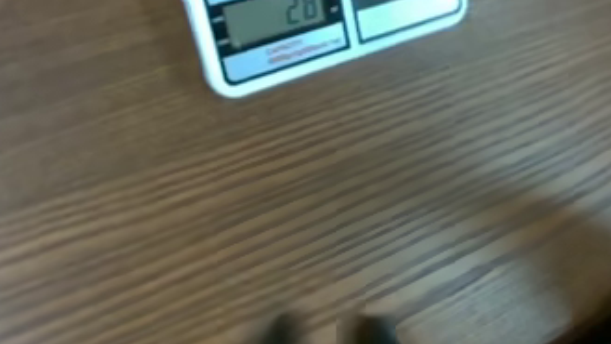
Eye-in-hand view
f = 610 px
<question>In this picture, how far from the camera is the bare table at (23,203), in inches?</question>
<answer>Its depth is about 10.7 inches.</answer>
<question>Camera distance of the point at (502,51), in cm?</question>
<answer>It's about 36.0 centimeters away.</answer>
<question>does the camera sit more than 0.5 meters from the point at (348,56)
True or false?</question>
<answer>false</answer>
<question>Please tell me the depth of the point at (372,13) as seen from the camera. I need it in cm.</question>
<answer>The depth is 30.2 centimeters.</answer>
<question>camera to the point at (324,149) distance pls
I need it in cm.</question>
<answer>I'd estimate 32.4 centimeters.</answer>
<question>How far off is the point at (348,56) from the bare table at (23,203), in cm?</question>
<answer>Straight line: 16.5 centimeters.</answer>
